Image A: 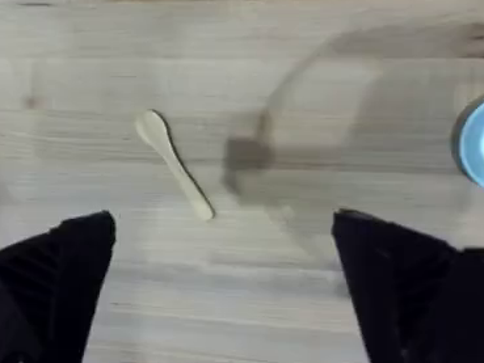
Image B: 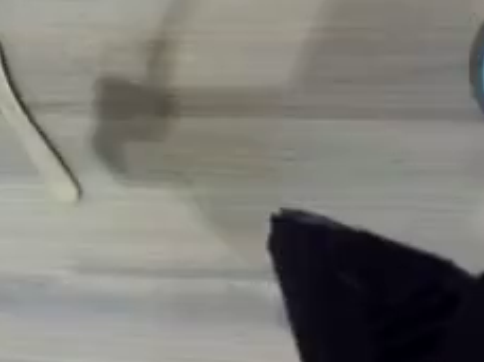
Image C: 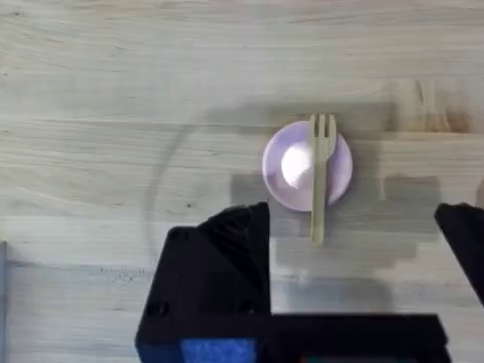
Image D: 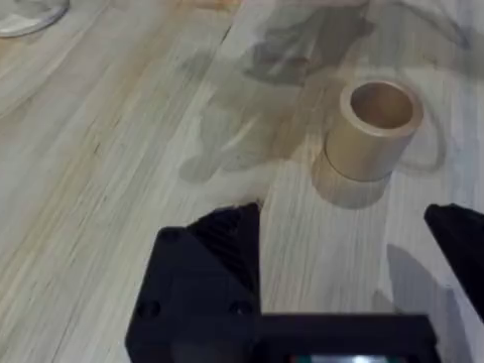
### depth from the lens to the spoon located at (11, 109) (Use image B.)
about 39.8 centimeters

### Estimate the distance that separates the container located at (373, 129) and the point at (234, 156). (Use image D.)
about 11.3 centimeters

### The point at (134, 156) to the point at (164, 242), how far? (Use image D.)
about 17.6 centimeters

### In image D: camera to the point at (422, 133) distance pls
about 31.2 centimeters

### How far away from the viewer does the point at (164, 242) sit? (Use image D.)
about 14.6 centimeters

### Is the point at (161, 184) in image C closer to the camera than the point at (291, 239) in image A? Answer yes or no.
yes

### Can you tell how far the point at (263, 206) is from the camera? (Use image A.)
about 42.0 centimeters

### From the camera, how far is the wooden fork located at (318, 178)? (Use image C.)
about 31.7 centimeters

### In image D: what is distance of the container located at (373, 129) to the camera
about 24.3 centimeters

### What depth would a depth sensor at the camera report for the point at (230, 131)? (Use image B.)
about 40.9 centimeters

